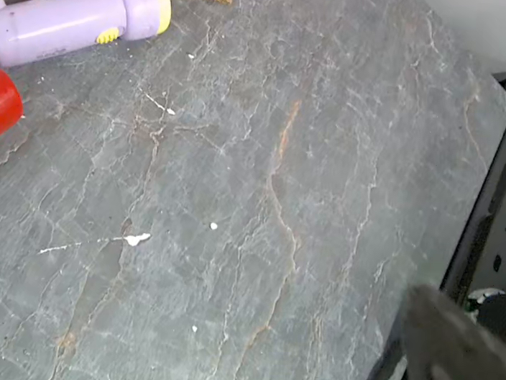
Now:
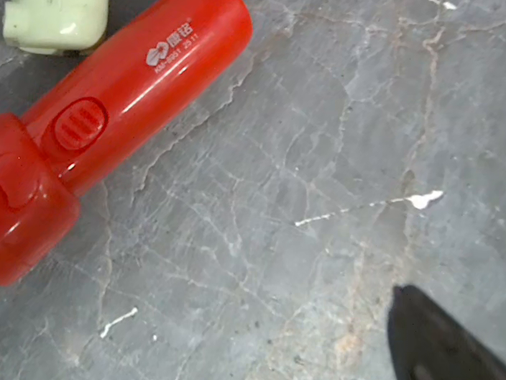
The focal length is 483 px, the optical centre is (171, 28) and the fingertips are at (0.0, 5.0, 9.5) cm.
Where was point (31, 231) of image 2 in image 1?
out of view
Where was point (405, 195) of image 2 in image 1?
[123, 235]
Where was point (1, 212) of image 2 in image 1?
out of view
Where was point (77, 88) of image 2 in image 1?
out of view
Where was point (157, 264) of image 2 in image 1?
out of view
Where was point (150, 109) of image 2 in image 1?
out of view
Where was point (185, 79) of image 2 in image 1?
out of view
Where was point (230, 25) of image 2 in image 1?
[5, 102]
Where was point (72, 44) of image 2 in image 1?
out of view
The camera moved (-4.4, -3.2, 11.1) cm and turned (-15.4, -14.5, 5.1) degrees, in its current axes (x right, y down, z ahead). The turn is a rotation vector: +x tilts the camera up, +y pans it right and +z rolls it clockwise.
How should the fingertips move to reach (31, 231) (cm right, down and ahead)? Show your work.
In image 1: out of view, so can't triangulate
Depth by eye ~ 14.7 cm
Right of the camera ~ -4.3 cm
Down from the camera ~ 5.8 cm
From the fingertips = (right, down, depth) - fingertips = (-4.3, 5.8, 14.7) - (0.0, 5.0, 9.5) = (-4.3, 0.8, 5.2) cm
Between the fingers? no
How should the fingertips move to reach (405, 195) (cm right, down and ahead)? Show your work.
In image 1: (123, 235)
Lens distortion: small
Corrected for the turn = (123, 235) rotated by (15.4, 14.5, -5.1) degrees = (258, 93)
Shift in x = 258 - 405 = -147 px
Pixels from centre = 258 - 171 = 87 px
Depth = (focal length * move right - pixels from centre * move ahead) / shift = (483 * (-4.4) - 87 * 11.1) / (-147) = (-2125.2 - 965.7) / (-147) = -3090.9 / (-147) = 21.0 cm
Right of the camera ~ 10.2 cm
Down from the camera ~ 6.8 cm
From the fingertips = (right, down, depth) - fingertips = (10.2, 6.8, 21.0) - (0.0, 5.0, 9.5) = (10.2, 1.8, 11.5) cm
Between the fingers? no
